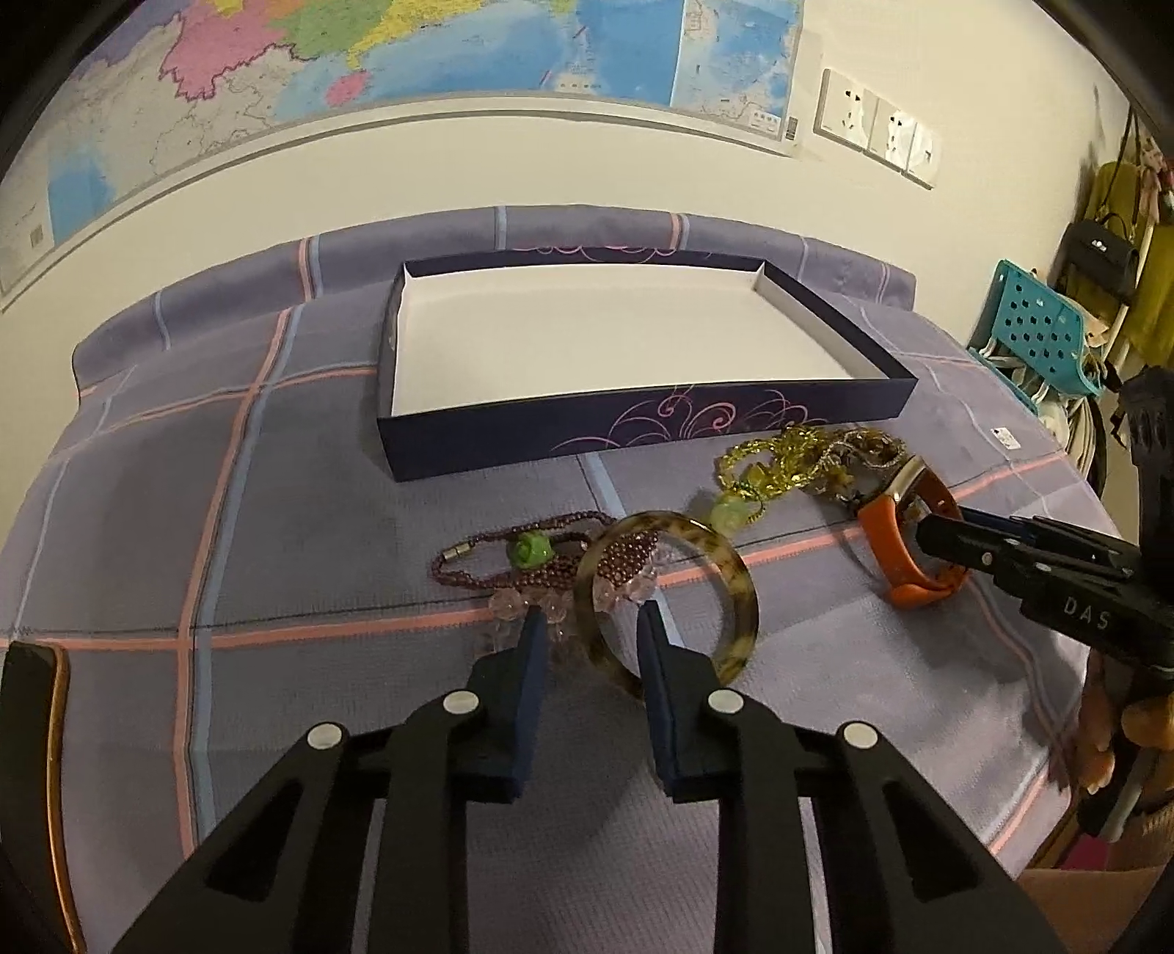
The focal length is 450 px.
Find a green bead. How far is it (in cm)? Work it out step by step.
Location: (532, 548)
Endpoints: (509, 560), (549, 540)
Apparent size = √((549 − 509)² + (560 − 540)²) = 45 px
Actual size ≈ 1.6 cm
Distance from the camera = focal length × actual size / apparent size = 450 × 1.6 / 45 = 16.0 cm
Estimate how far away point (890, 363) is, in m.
0.24
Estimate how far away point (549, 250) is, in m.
0.29
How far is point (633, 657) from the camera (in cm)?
13.6
